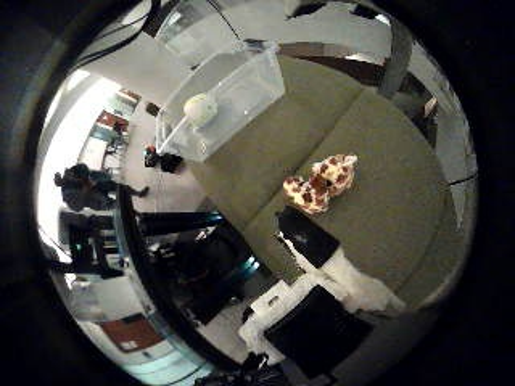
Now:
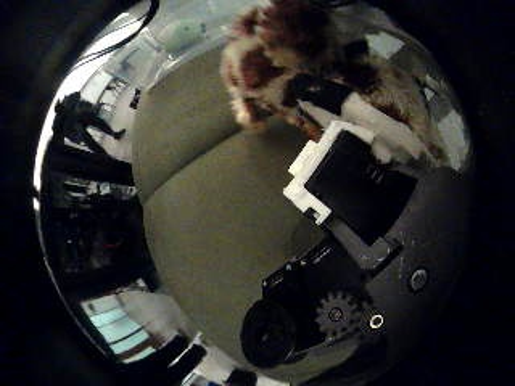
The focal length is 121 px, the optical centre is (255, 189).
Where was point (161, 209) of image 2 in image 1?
[264, 225]
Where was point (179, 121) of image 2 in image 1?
[256, 181]
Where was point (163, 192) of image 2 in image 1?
[262, 216]
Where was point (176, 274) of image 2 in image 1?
[281, 253]
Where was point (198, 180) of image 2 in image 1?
[282, 204]
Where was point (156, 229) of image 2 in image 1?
[262, 236]
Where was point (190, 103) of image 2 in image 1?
[258, 171]
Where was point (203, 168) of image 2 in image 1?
[282, 199]
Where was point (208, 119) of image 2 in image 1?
[274, 178]
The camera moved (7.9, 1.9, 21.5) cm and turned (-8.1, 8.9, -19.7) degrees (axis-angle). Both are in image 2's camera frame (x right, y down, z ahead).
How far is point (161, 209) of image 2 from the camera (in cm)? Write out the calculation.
Same point in image 1: (264, 225)
Lens distortion: too large to triangulate
Depth ≈ 14.7 cm
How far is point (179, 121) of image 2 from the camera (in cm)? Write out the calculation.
Same point in image 1: (256, 181)
Lens distortion: too large to triangulate
Depth ≈ 14.7 cm
